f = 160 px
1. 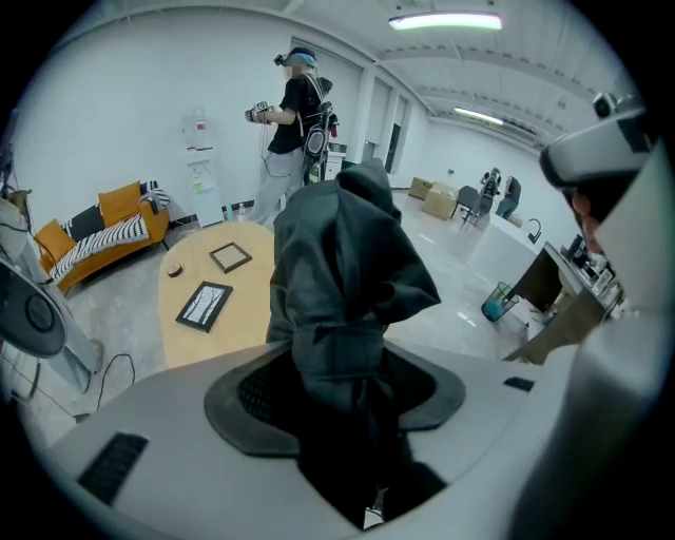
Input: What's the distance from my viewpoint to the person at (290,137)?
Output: It's roughly 0.89 metres from the lens.
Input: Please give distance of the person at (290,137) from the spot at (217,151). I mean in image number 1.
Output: Straight line: 1.19 metres.
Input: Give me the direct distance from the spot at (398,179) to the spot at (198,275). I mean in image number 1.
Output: approx 4.91 metres
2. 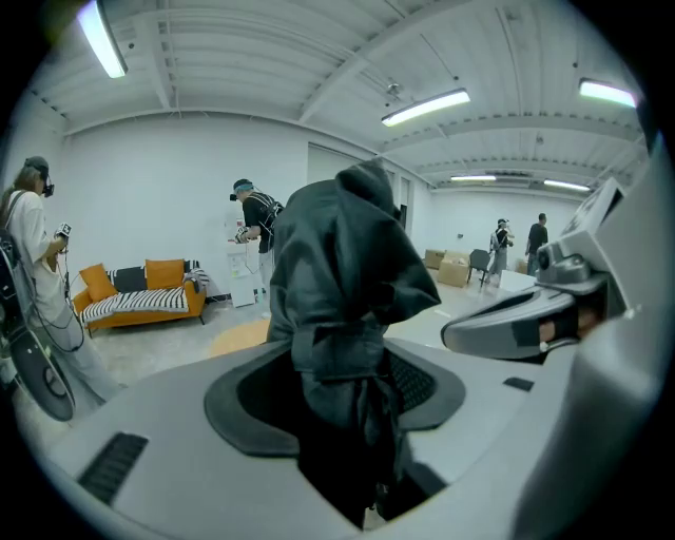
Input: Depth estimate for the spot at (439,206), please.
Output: Approximately 4.71 metres.
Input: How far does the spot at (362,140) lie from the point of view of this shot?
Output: I'd say 2.57 metres.
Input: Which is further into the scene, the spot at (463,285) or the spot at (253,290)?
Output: The spot at (463,285) sits farther back.
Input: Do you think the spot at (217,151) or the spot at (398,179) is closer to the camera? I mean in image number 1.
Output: The spot at (217,151) is closer.
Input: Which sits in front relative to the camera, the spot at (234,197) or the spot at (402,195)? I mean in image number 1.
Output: The spot at (234,197).
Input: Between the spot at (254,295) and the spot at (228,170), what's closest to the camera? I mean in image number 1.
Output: Closer: the spot at (254,295)
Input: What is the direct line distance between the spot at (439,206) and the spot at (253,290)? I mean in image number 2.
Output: About 5.89 metres apart.
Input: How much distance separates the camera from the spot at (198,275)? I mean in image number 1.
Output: 0.44 metres, roughly.
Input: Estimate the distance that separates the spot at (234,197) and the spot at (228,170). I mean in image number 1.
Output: It's about 0.36 metres.
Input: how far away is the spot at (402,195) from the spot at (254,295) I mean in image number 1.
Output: I'd say 4.29 metres.
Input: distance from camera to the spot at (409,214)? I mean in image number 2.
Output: 4.31 metres.
